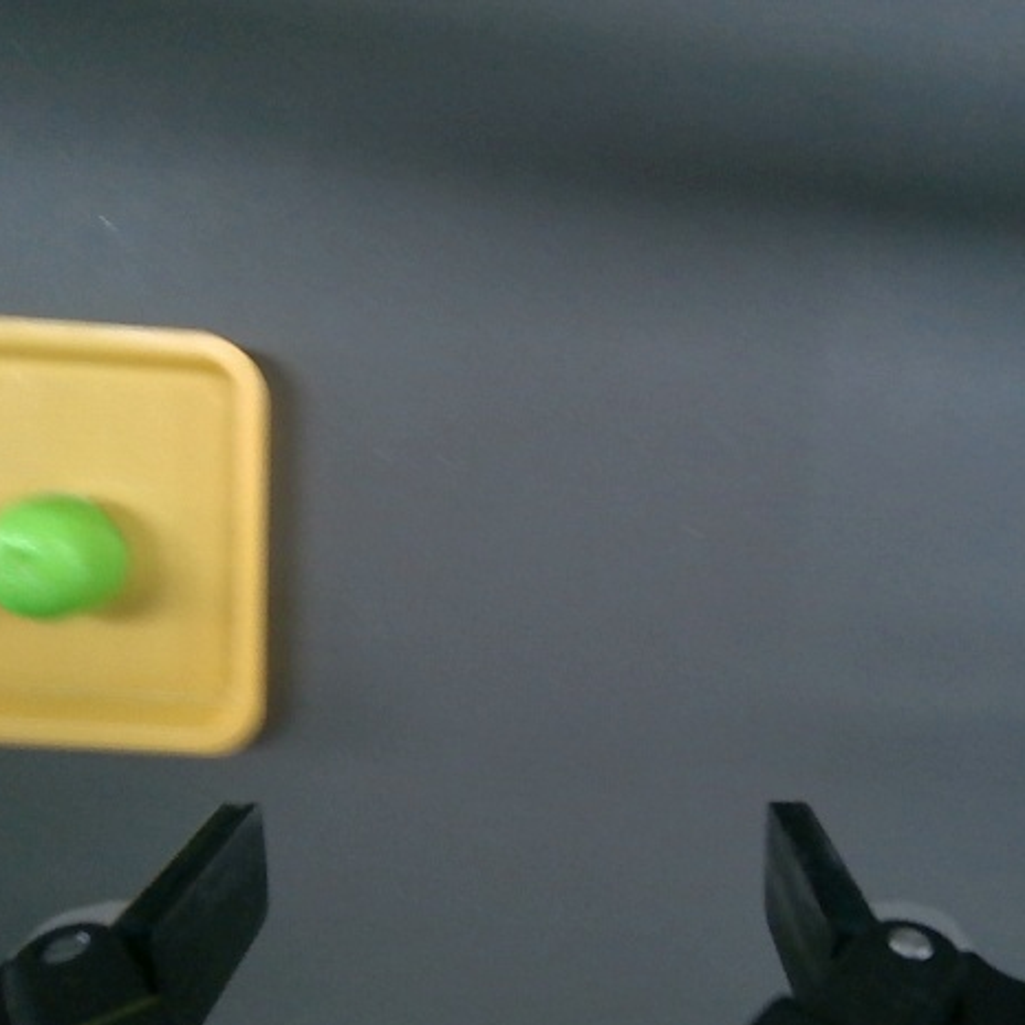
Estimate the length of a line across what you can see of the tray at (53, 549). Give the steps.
True span ~ 26.8 cm
Edge pixels: (51, 744), (57, 323)
Apparent span = sqrt((57 - 51)**2 + (744 - 323)**2) = 421 px
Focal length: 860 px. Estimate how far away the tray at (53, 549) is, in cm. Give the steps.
Depth = focal length * true span / apparent span = 860 * 26.8 / 421 = 54.7 cm
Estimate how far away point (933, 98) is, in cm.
53.5
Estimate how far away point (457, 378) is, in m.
0.547
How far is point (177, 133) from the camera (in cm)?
51.6
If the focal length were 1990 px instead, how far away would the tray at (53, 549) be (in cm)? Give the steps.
Depth = focal length * true span / apparent span = 1990 * 26.8 / 421 = 126.7 cm
